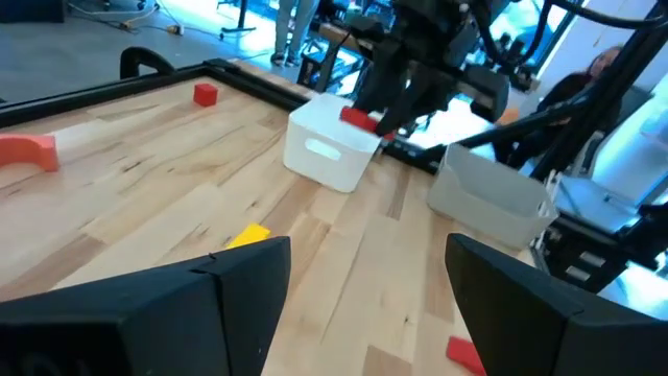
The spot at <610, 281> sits 69.4 cm from the camera.
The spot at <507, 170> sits 62.6 cm from the camera.
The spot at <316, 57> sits 263.7 cm from the camera.
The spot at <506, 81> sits 28.9 cm from the camera.
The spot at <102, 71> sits 234.8 cm from the camera.
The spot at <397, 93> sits 34.8 cm from the camera.
